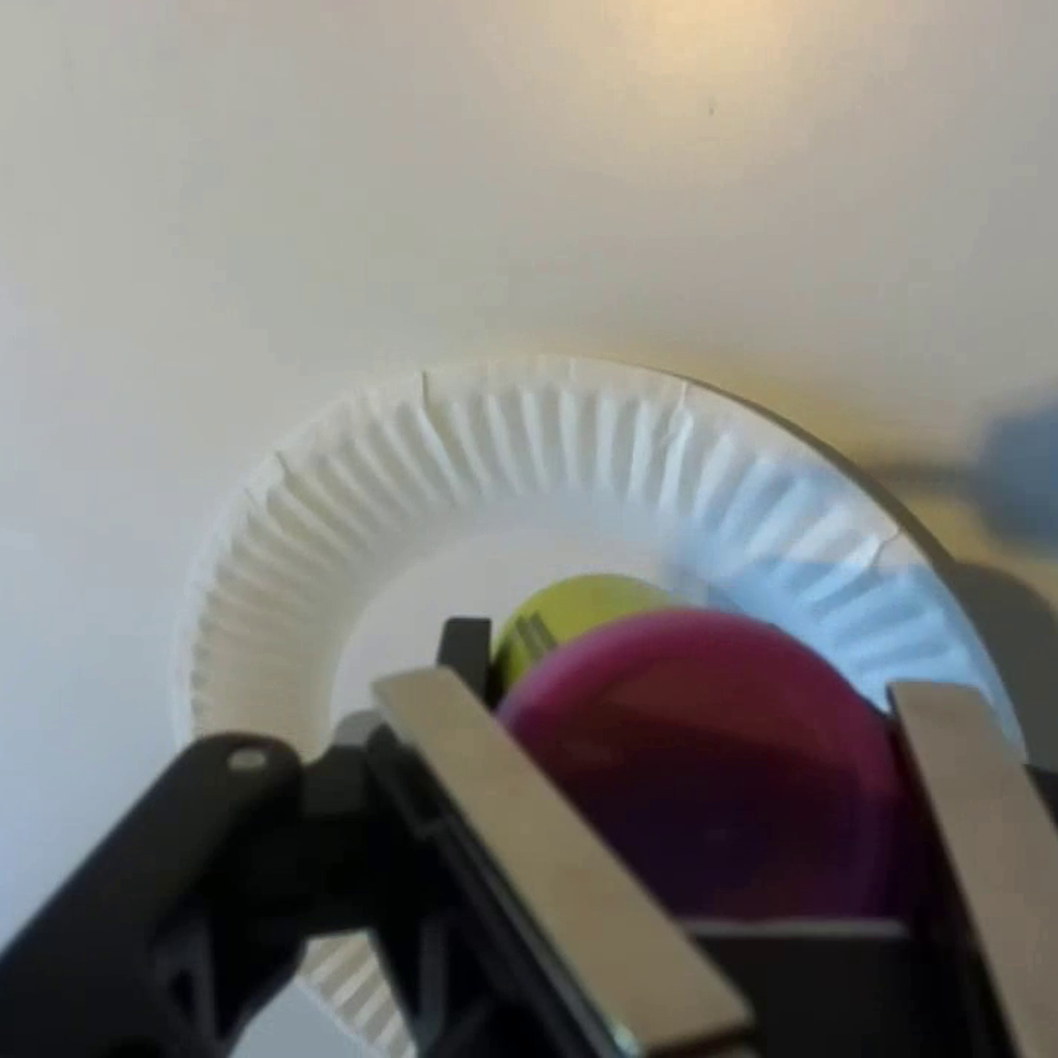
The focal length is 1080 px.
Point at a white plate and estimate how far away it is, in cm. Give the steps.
Pixel: (503, 475)
Endpoints: (198, 561), (921, 552)
Apparent span = √((921 − 198)² + (561 − 552)²) = 723 px
Real span ≈ 18.1 cm
Distance = focal length × real span / apparent span = 1080 × 18.1 / 723 = 27.0 cm
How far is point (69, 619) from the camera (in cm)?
36.1
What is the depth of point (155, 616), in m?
0.343
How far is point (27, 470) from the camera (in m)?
0.348
